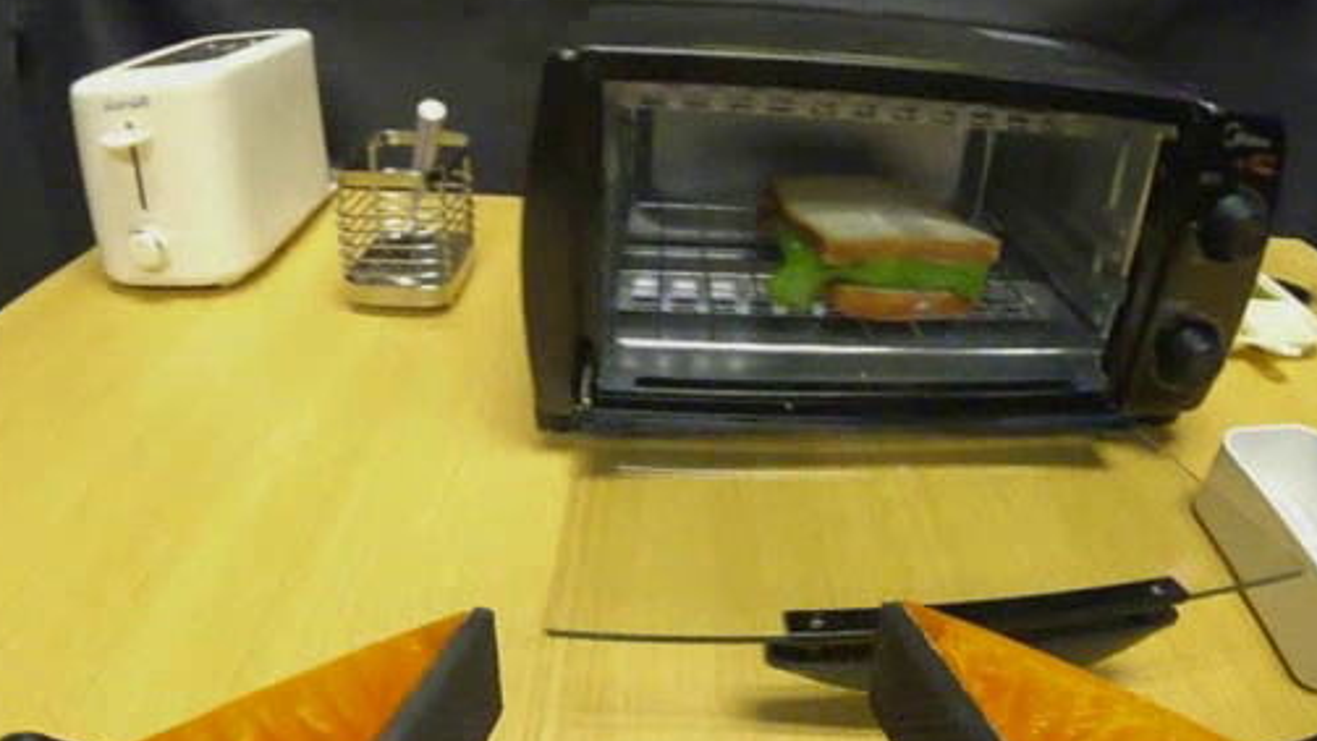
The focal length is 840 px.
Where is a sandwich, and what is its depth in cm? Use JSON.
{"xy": [883, 255], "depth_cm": 40.3}
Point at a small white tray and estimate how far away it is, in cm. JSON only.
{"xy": [1268, 496], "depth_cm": 26.8}
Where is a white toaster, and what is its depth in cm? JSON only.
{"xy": [197, 116], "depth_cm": 42.0}
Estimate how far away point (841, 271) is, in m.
0.406
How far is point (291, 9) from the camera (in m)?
0.664
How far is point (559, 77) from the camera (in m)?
0.291
